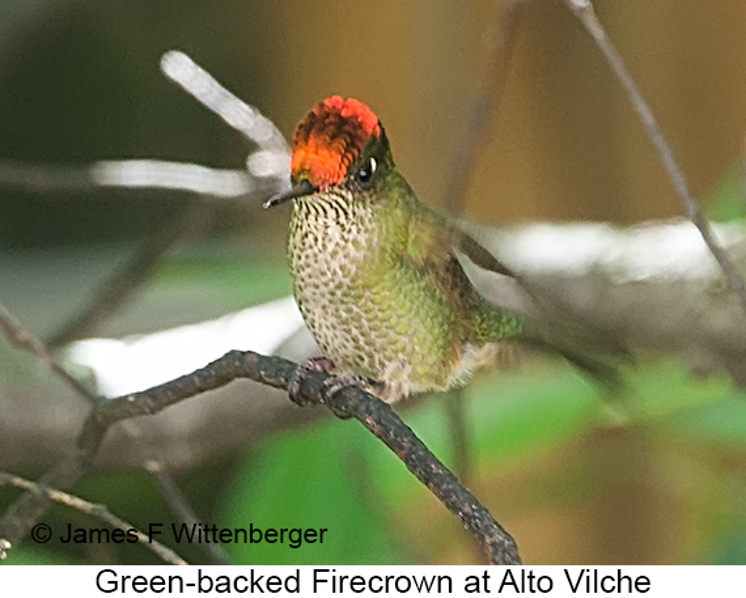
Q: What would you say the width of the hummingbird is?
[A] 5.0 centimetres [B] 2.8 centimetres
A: B
